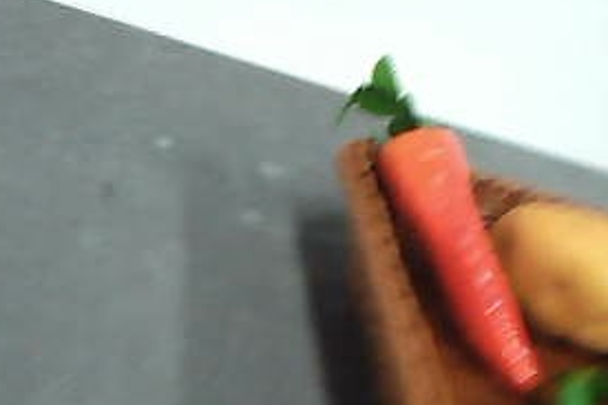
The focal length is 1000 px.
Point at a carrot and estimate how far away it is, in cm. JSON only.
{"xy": [458, 244], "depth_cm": 45.8}
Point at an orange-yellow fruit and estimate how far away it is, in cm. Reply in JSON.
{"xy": [578, 277], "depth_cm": 47.7}
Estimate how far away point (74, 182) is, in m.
0.490
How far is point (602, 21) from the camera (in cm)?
79.0
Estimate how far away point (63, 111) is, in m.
0.555
